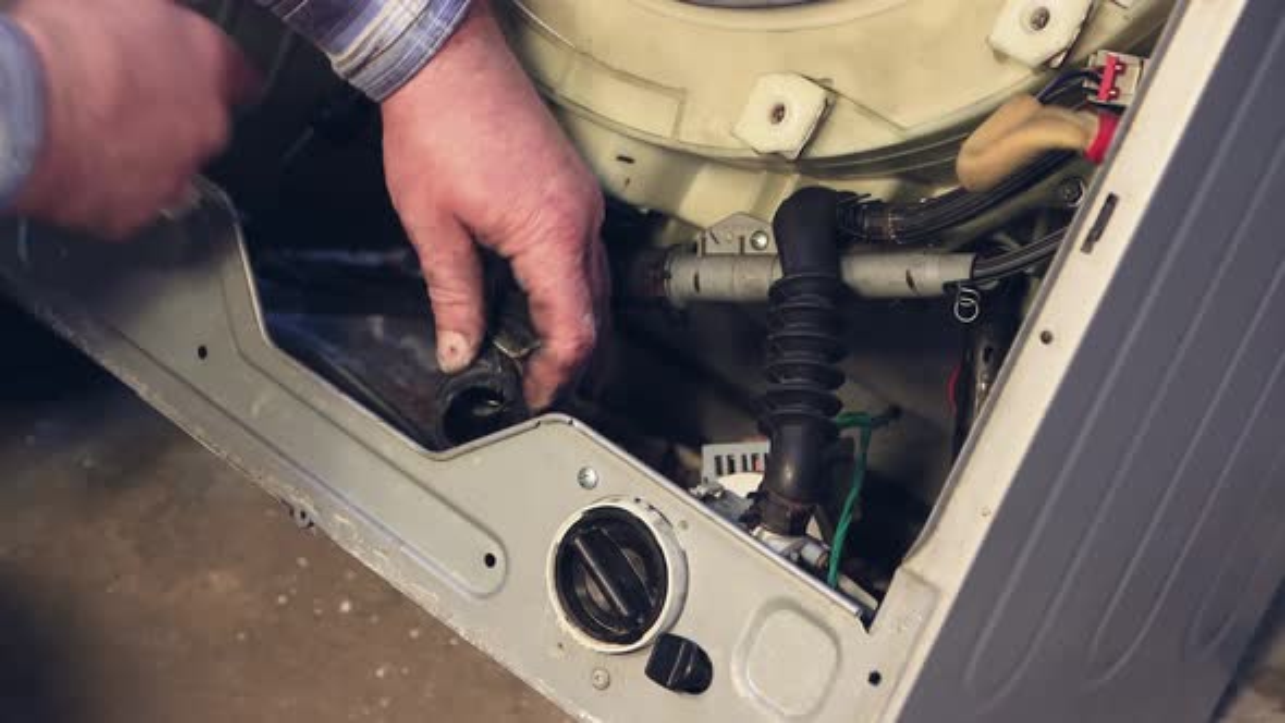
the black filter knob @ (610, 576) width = 2.5 inches
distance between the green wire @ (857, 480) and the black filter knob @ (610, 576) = 6.1 inches
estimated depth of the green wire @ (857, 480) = 43.3 inches
